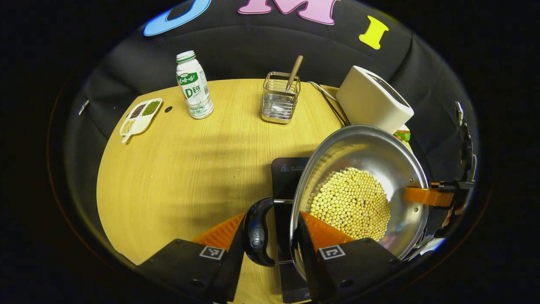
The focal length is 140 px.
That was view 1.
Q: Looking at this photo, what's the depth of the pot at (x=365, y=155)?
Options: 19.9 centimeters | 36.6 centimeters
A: 19.9 centimeters
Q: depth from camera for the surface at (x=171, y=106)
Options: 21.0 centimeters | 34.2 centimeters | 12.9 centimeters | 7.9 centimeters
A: 34.2 centimeters
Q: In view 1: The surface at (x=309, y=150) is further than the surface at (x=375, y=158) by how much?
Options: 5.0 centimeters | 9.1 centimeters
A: 9.1 centimeters
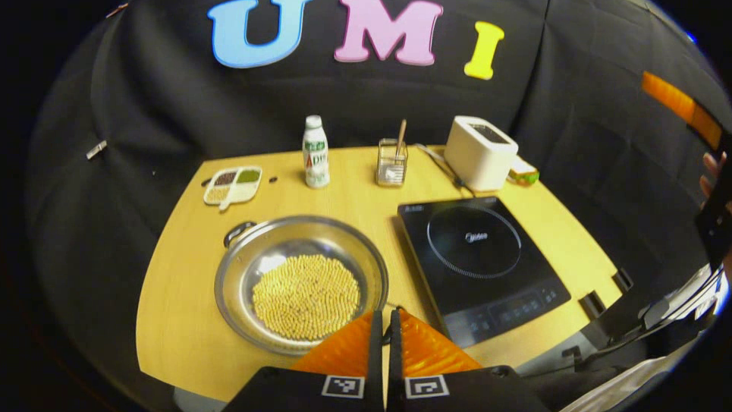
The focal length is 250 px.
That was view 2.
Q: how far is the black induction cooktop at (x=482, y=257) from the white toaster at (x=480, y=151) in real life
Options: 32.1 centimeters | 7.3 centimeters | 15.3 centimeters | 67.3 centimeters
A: 32.1 centimeters
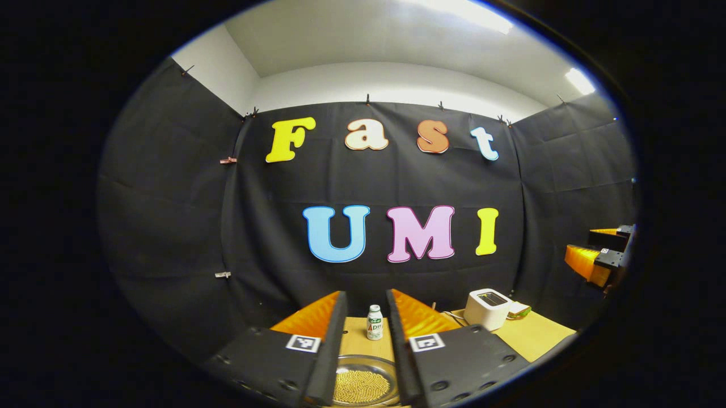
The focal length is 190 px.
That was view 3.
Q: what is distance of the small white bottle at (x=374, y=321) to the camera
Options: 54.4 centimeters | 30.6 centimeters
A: 54.4 centimeters
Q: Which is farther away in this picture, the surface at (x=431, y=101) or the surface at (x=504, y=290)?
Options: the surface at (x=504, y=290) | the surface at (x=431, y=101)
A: the surface at (x=431, y=101)
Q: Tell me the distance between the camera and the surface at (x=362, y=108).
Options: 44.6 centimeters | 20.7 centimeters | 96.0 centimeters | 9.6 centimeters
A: 96.0 centimeters
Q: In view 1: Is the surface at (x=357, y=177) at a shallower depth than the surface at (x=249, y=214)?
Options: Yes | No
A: No
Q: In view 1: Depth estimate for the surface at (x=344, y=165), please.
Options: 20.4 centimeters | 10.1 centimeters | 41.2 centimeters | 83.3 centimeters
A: 20.4 centimeters
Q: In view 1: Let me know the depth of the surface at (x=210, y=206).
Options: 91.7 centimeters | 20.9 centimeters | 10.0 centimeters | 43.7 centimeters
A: 20.9 centimeters
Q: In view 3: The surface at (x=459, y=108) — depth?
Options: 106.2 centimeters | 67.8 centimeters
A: 106.2 centimeters
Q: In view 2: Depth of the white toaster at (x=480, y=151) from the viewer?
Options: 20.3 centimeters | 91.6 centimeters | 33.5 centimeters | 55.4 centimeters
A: 55.4 centimeters
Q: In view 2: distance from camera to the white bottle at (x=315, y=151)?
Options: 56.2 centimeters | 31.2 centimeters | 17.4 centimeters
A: 56.2 centimeters
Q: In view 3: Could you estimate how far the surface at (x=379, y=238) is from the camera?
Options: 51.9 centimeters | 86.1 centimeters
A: 86.1 centimeters
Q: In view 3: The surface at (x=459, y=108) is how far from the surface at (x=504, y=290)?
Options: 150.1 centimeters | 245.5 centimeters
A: 150.1 centimeters
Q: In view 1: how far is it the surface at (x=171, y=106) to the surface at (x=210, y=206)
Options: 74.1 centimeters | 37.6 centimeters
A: 37.6 centimeters
